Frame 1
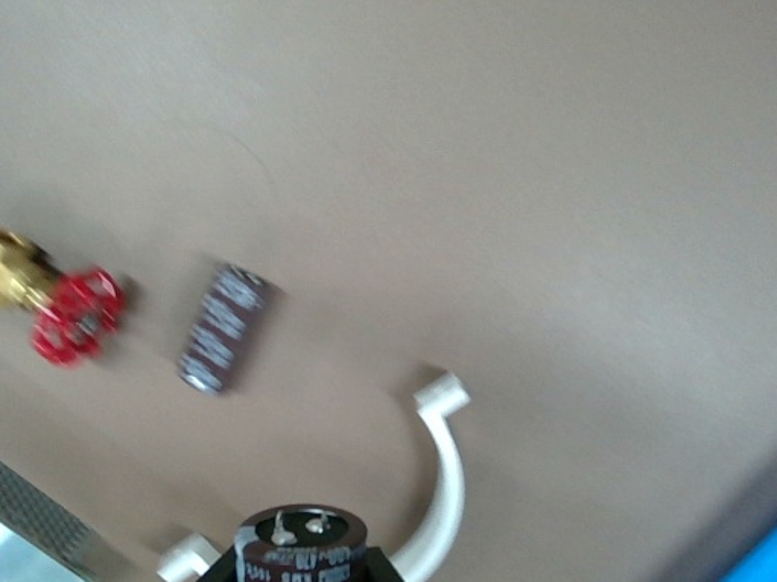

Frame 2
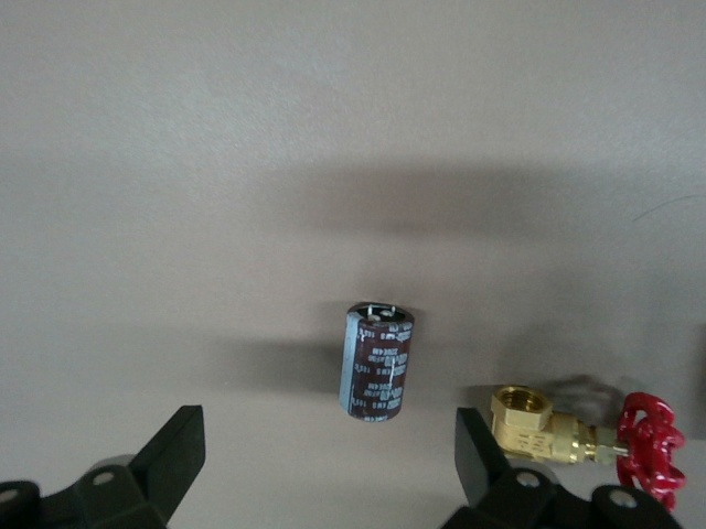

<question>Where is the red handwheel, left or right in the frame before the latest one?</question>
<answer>left</answer>
